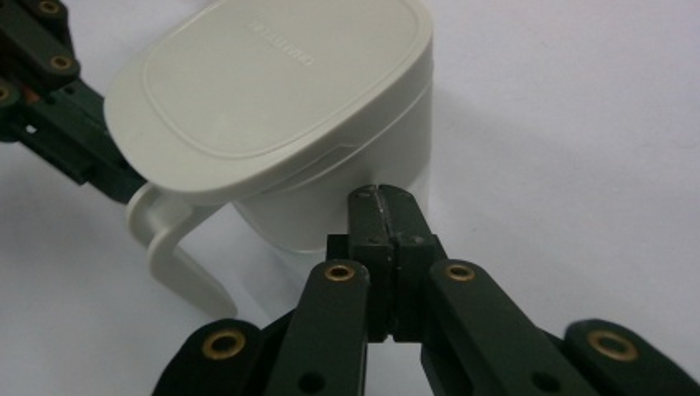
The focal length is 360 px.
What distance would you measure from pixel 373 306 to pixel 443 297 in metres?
0.02

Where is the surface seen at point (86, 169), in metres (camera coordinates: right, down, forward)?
(-0.088, -0.010, 0.119)

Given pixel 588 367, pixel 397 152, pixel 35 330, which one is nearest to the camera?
pixel 588 367

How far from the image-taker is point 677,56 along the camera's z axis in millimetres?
216

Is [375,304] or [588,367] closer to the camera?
[588,367]

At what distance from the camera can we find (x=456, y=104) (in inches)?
8.95

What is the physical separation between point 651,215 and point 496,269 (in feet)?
0.26

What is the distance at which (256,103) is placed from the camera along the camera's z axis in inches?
3.15

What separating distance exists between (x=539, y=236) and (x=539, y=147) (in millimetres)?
56

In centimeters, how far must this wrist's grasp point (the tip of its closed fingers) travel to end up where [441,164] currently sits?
10.6

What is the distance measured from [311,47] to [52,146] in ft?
0.32

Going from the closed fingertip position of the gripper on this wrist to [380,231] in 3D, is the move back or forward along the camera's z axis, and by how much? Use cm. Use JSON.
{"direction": "back", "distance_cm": 2.8}

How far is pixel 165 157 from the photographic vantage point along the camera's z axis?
0.08m

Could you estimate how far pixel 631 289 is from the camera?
154mm

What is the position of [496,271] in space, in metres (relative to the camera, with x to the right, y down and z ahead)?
(0.069, 0.035, 0.168)

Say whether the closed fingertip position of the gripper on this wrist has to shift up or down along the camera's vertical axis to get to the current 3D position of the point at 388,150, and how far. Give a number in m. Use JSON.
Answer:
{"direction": "up", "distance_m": 0.019}

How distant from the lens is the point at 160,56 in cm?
8.9

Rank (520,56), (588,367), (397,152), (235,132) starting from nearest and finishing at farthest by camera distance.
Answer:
(588,367)
(235,132)
(397,152)
(520,56)

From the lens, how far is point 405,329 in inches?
3.15

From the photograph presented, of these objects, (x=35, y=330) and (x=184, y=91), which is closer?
(x=184, y=91)

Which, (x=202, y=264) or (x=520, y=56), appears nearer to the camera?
(x=202, y=264)

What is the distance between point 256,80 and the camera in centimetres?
8.3

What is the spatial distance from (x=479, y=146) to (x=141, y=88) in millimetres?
174

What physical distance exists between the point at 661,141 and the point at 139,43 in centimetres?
40.3

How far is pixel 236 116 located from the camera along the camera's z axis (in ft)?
0.26

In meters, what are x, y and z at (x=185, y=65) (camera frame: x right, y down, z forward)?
(-0.040, -0.032, 0.087)

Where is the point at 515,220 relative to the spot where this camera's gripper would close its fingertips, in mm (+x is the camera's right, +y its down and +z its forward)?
(75, 5, 67)
